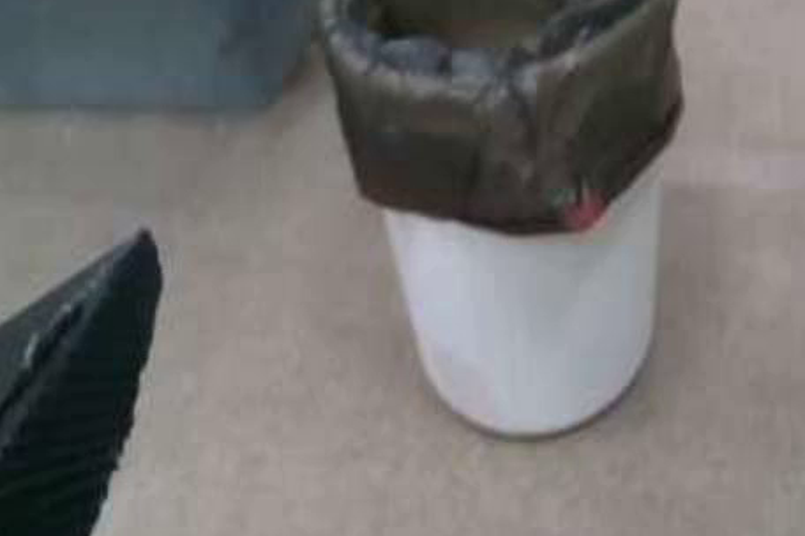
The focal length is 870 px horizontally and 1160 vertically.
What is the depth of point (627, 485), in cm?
61.5
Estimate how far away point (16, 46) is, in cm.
115.4
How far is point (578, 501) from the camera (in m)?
0.61
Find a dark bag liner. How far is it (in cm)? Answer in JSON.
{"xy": [495, 14], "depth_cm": 72.5}
